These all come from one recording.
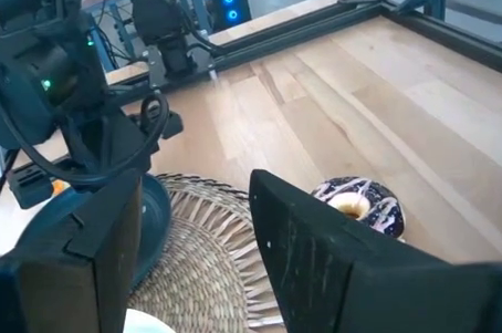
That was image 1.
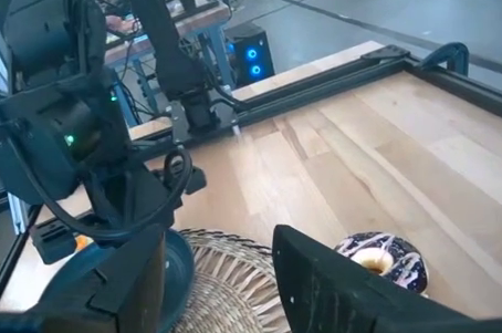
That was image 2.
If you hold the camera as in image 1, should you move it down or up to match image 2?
up
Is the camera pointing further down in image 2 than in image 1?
no
